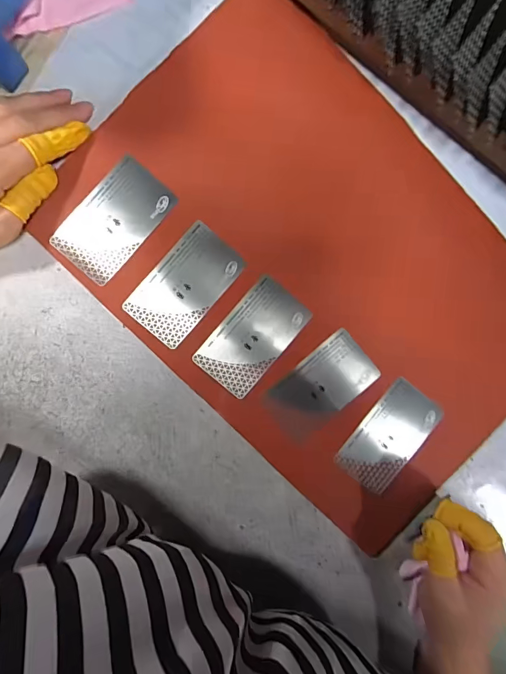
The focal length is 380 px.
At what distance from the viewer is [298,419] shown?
30.0cm

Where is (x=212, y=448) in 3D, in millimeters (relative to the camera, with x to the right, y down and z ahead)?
(-32, 90, 306)

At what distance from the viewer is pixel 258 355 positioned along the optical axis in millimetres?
295

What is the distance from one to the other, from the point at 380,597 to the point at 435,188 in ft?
1.127

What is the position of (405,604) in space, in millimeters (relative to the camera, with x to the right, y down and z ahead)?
(129, 227, 322)

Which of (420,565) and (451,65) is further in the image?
(420,565)

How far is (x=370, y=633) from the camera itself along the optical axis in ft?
1.070

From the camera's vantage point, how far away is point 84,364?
29.4 cm

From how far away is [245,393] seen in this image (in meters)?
0.294

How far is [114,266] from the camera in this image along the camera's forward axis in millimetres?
280

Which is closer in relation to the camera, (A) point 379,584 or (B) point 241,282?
(B) point 241,282

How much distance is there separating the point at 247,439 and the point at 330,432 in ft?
0.218

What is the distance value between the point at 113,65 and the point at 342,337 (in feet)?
0.866

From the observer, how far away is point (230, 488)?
12.13 inches

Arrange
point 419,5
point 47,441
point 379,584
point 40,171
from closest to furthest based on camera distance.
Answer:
1. point 419,5
2. point 40,171
3. point 47,441
4. point 379,584

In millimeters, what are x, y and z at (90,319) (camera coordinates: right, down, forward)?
(-125, -14, 292)

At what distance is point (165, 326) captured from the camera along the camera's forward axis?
28.7 centimetres

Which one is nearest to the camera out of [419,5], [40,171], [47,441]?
[419,5]

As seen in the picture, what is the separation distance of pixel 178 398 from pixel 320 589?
0.202 m

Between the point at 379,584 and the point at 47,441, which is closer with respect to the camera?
the point at 47,441

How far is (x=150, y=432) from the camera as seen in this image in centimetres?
30.2

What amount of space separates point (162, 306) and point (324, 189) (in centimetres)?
14.6

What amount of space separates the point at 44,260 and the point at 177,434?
6.62 inches
